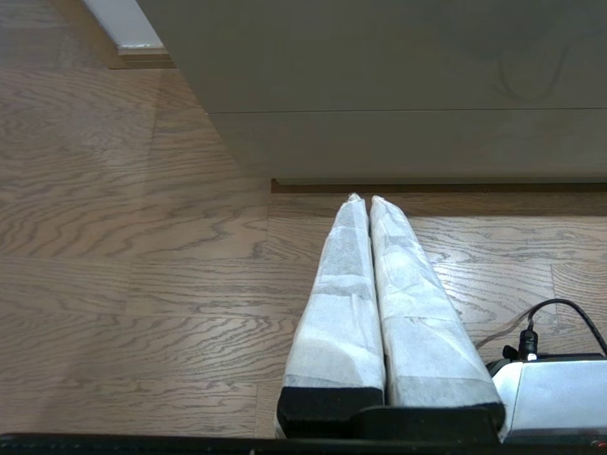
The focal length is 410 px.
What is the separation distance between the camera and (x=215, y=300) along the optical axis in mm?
913

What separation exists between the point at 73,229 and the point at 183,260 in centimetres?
28.5

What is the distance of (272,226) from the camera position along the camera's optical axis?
0.95m

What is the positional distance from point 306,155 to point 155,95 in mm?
546

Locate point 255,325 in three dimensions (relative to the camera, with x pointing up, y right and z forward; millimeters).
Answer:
(-209, -99, 886)

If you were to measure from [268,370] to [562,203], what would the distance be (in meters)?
0.75

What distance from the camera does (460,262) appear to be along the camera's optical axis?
34.61 inches

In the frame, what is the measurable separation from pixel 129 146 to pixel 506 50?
34.79 inches

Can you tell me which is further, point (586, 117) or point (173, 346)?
point (173, 346)

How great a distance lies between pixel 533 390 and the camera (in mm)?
564

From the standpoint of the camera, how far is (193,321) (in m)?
0.90

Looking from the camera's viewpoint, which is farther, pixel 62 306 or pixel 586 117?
pixel 62 306

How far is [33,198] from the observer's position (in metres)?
1.04

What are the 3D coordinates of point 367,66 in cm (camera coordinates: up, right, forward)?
(21.4, 8.6, 54.5)

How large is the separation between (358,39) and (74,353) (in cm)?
86.5

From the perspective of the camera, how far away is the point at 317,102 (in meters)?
0.61

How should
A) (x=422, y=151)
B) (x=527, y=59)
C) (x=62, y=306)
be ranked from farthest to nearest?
(x=62, y=306) → (x=422, y=151) → (x=527, y=59)

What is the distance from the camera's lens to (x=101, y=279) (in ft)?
3.14

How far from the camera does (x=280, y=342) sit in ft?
2.85

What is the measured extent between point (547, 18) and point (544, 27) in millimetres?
17

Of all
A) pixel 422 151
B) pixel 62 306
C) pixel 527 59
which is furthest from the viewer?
pixel 62 306

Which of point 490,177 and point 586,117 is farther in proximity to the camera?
point 490,177

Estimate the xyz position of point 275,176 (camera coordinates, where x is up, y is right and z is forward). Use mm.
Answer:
(109, -57, 892)
